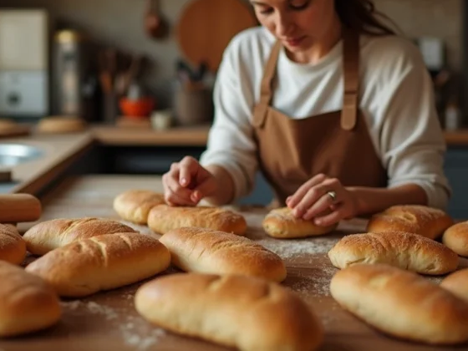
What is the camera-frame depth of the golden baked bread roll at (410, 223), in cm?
139.8
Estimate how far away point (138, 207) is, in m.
1.57
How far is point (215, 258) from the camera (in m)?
1.13
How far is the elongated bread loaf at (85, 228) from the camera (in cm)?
123.7
